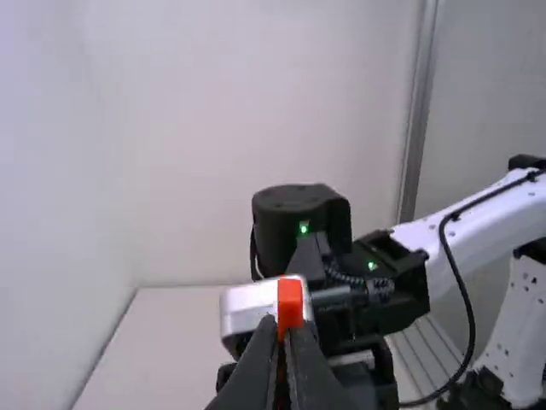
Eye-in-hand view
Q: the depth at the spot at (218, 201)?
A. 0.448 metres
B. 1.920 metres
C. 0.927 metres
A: C. 0.927 metres
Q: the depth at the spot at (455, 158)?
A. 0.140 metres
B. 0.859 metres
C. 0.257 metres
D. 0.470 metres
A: B. 0.859 metres
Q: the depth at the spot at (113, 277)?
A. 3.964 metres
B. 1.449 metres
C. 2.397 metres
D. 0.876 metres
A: D. 0.876 metres
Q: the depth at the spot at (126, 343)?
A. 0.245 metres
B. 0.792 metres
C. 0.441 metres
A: B. 0.792 metres
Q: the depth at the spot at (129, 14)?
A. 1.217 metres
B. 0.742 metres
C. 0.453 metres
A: B. 0.742 metres
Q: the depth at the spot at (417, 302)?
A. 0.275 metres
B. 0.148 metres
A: A. 0.275 metres
